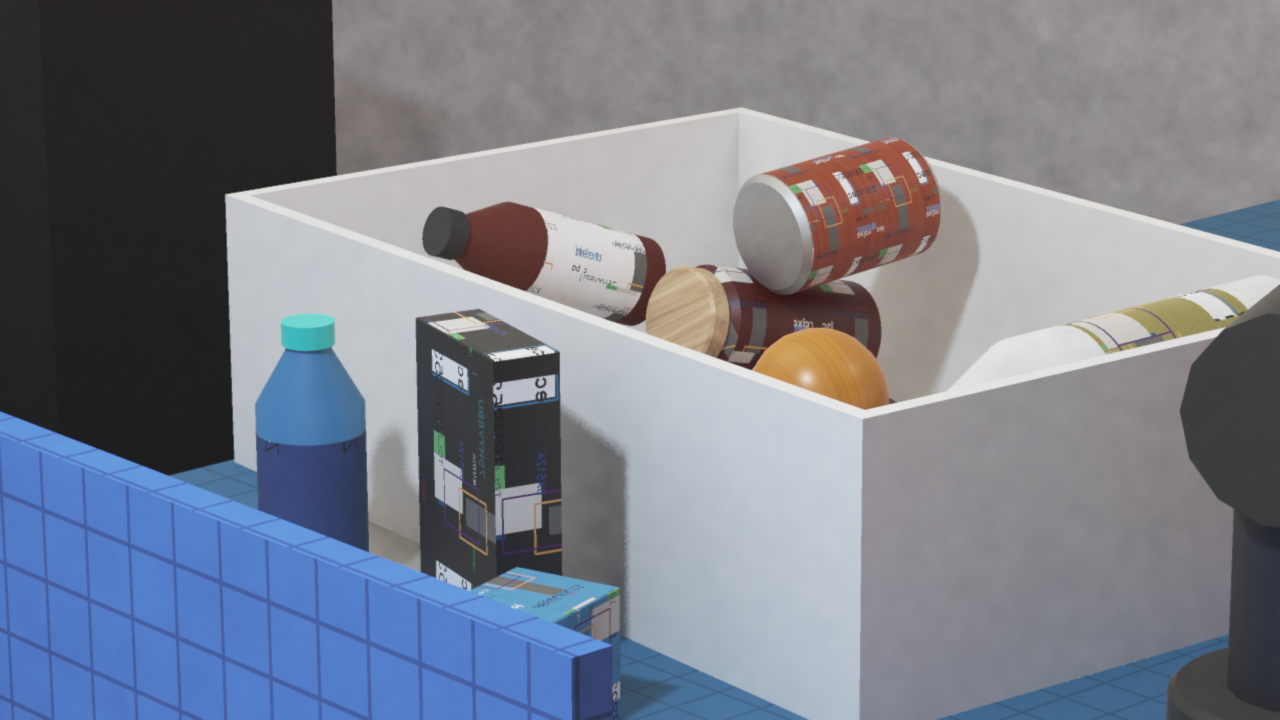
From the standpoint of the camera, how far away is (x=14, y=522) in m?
1.744

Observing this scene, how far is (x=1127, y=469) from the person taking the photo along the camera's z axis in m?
2.095

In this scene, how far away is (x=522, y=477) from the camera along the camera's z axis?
207.3 centimetres

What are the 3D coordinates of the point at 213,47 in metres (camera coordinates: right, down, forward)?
(-0.470, -0.344, 4.415)

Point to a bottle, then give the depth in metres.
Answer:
(551, 257), 2.386 metres

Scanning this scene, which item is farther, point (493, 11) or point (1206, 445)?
point (493, 11)

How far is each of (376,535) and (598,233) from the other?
233 millimetres

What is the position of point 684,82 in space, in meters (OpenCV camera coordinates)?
(0.062, -0.386, 5.580)

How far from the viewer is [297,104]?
14.793ft

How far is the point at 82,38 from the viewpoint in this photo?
429.7 centimetres

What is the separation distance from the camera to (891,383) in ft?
8.437

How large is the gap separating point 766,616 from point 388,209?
53.6cm

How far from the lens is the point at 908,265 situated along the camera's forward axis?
2538 mm

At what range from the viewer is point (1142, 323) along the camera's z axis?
2.161 meters

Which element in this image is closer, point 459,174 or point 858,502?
point 858,502

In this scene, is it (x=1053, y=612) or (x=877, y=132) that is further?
(x=877, y=132)

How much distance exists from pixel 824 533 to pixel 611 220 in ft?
2.062

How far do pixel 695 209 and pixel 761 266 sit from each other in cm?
24.7
